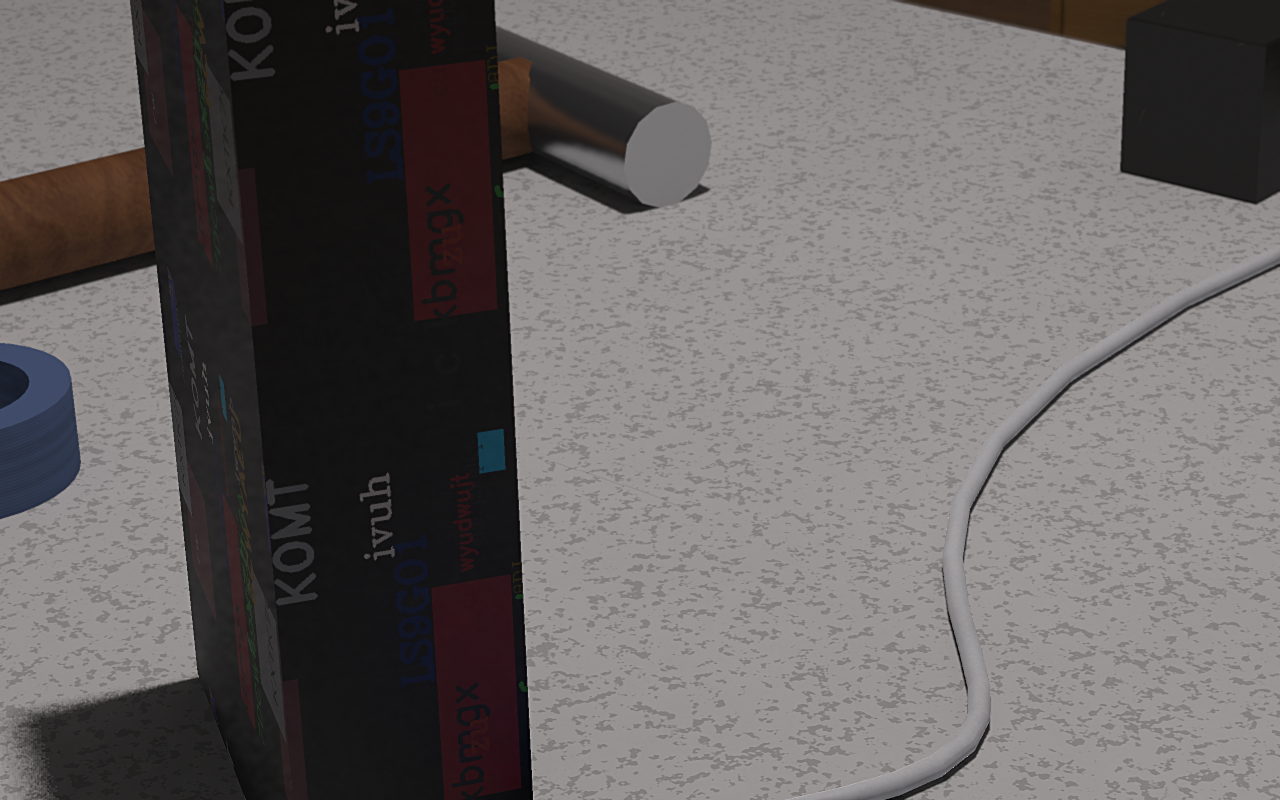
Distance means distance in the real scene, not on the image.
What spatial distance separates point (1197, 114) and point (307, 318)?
1.237 feet

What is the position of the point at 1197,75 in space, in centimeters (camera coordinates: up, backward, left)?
(7.9, -72.6, -13.7)

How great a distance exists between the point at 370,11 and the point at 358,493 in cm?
7.0

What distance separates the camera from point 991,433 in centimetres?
60.3

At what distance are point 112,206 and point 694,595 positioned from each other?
0.700 ft

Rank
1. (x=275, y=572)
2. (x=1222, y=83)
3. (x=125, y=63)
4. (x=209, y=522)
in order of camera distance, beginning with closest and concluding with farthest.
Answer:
(x=275, y=572)
(x=209, y=522)
(x=1222, y=83)
(x=125, y=63)

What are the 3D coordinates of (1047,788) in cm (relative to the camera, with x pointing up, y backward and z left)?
(-6.4, -48.7, -6.7)

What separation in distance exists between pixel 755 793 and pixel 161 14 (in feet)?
0.521

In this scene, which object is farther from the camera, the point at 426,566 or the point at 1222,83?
the point at 1222,83

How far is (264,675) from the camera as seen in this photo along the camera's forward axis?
44.4 cm

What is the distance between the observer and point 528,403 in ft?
2.072

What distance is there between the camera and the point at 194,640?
52.5 centimetres

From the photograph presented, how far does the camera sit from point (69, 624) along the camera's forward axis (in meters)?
0.547

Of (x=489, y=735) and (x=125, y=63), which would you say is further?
(x=125, y=63)

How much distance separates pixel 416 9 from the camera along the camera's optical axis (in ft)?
1.290

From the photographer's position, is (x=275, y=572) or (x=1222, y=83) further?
(x=1222, y=83)

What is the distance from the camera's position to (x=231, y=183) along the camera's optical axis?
401 millimetres

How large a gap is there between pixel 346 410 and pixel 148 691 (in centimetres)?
13.0

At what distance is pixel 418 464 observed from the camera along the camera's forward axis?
16.52 inches

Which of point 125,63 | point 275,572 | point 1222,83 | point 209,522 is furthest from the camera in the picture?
point 125,63

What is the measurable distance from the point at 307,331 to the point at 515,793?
0.084m

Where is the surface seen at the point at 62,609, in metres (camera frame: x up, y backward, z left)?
(-0.039, -0.553, 0.108)

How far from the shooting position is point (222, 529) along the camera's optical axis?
46.5 centimetres
